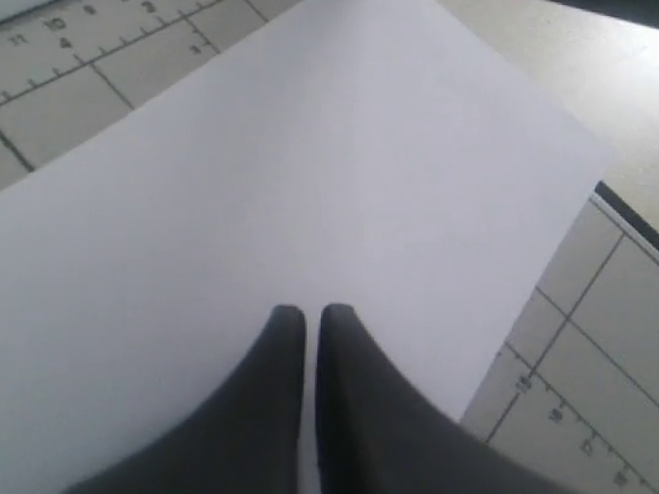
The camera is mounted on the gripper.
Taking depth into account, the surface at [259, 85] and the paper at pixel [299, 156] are 2.5cm apart.
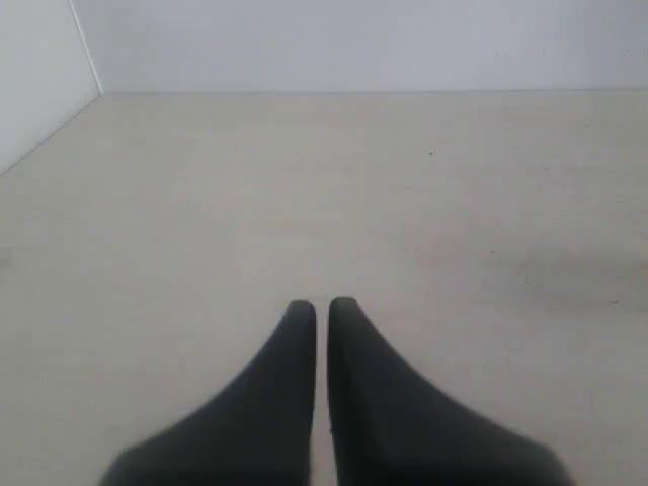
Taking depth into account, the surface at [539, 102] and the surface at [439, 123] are 12.6cm apart.
